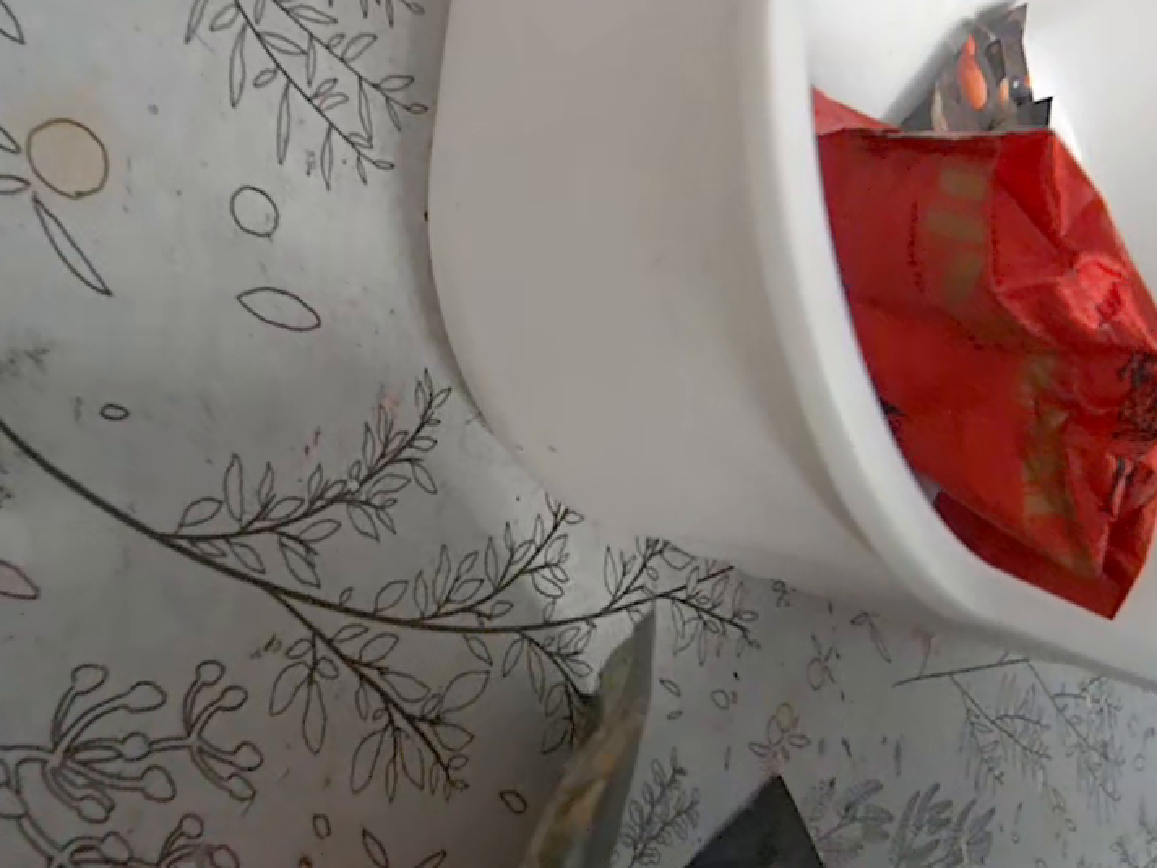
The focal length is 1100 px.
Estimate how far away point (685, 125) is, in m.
0.101
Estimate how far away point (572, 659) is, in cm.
16.5
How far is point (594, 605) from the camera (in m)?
0.169
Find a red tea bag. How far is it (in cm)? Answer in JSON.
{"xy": [1018, 352], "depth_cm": 18.0}
